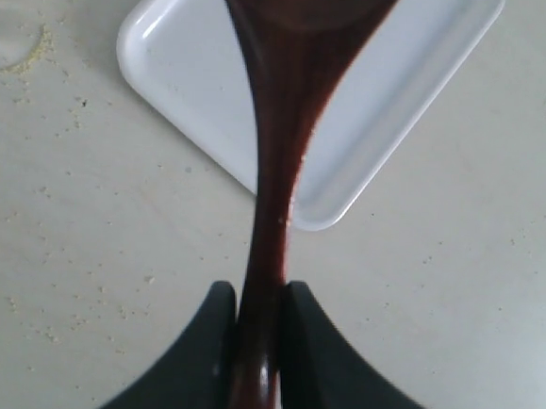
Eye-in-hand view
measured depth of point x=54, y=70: 28 centimetres.
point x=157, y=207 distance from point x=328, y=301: 15 centimetres.
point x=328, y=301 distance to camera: 35 centimetres.
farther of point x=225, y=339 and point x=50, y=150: Point x=50, y=150.
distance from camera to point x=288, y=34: 9 centimetres.
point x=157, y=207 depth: 30 centimetres.
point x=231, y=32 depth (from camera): 31 centimetres.
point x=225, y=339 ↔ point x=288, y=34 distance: 6 centimetres.
